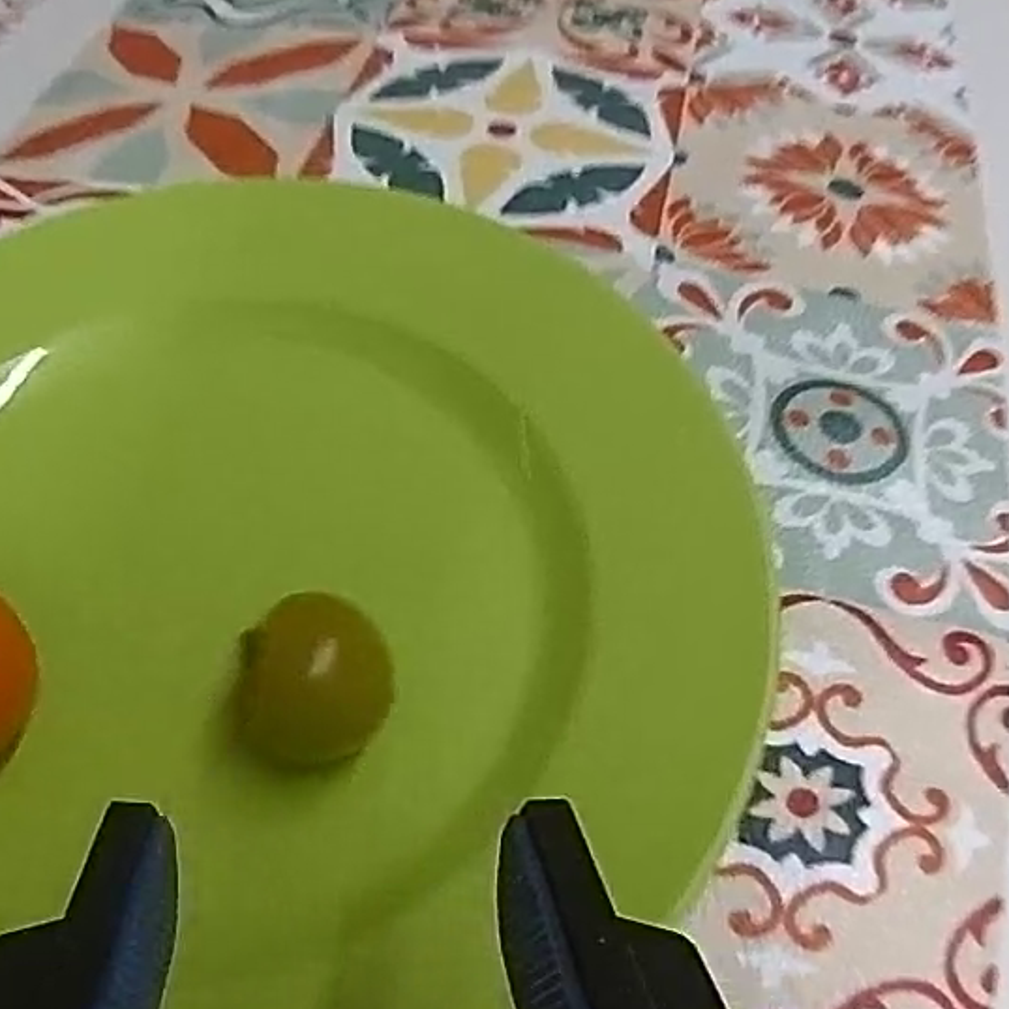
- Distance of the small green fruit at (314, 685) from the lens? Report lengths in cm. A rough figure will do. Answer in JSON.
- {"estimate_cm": 19}
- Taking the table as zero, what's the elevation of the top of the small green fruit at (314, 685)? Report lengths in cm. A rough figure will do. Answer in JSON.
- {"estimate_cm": 3}
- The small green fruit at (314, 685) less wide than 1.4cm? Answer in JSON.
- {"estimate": false}
